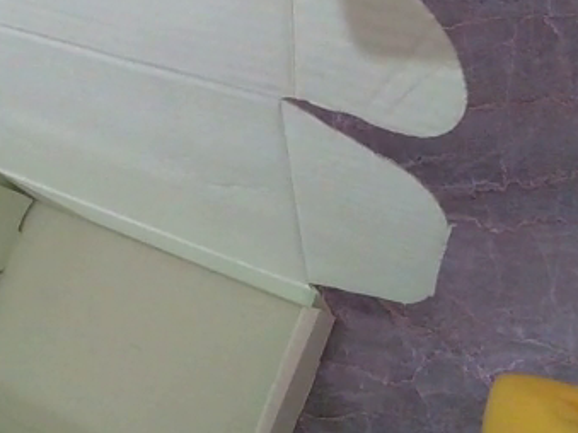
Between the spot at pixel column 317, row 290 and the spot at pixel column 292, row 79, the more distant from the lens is the spot at pixel column 317, row 290.
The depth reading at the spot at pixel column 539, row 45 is 26.8cm.
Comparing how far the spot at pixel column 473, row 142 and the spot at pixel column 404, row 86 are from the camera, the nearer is the spot at pixel column 404, row 86.
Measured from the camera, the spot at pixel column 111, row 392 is 26.7cm away.
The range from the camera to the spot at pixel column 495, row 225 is 25.6cm.
